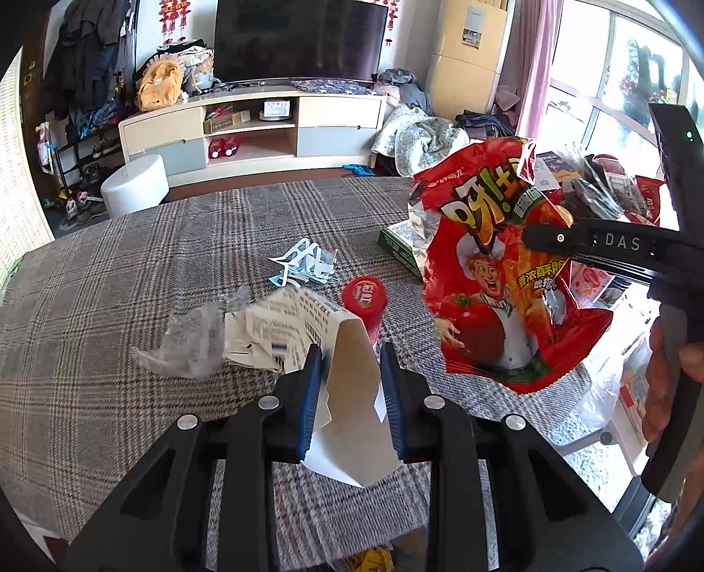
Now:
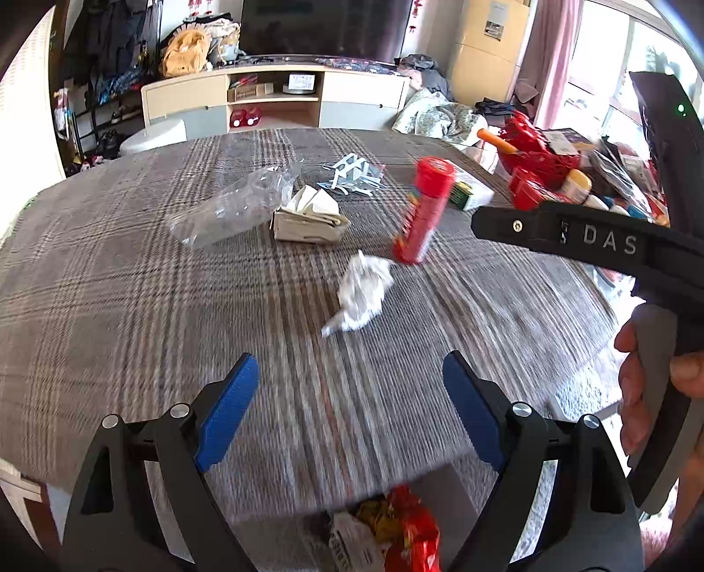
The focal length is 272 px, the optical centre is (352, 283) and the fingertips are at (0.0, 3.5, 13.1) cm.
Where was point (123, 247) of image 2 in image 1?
[104, 351]
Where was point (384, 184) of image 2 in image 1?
[341, 263]
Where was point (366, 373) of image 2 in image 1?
[311, 483]
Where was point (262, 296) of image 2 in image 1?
[223, 414]
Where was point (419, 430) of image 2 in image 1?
[354, 523]
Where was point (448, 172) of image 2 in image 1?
[375, 307]
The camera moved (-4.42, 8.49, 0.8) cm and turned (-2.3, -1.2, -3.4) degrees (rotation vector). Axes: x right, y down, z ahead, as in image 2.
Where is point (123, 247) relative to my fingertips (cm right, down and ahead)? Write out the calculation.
Same point in image 1: (104, 351)
Lens distortion: too large to triangulate
Depth: about 19.2 cm
Right of the camera: about -22.2 cm
Down from the camera: about -3.4 cm
From the fingertips = (right, down, depth) - fingertips = (-22.2, -3.4, 19.2) - (0.0, 3.5, 13.1) = (-22.2, -6.9, 6.1) cm
Would closing now pinch that exact spot? no
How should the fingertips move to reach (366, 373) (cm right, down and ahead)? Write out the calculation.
Same point in image 1: (311, 483)
Lens distortion: too large to triangulate
Depth: about 15.9 cm
Right of the camera: about 0.8 cm
Down from the camera: about 5.5 cm
From the fingertips = (right, down, depth) - fingertips = (0.8, 5.5, 15.9) - (0.0, 3.5, 13.1) = (0.8, 2.0, 2.8) cm
Would closing now pinch that exact spot? no
